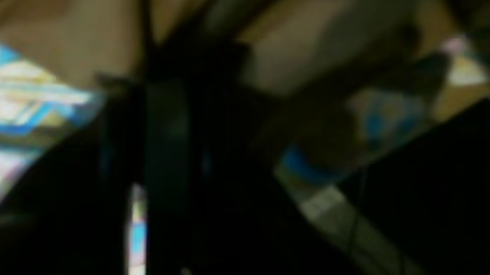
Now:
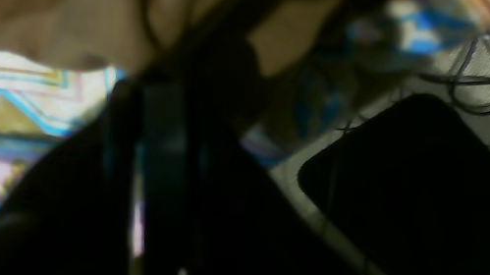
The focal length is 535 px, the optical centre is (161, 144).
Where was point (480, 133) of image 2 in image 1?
out of view
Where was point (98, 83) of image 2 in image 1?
hidden
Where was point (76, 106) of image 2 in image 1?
hidden
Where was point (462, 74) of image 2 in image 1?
out of view
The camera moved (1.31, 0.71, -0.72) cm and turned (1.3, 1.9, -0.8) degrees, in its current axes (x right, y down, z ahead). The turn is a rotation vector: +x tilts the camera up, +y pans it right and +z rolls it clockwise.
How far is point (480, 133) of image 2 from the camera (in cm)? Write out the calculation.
Match in image 1: out of view, so can't triangulate
Depth by eye ~ 96.9 cm
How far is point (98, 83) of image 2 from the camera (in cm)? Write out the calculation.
Match in image 1: hidden, so can't triangulate
Depth by eye ~ 14.8 cm
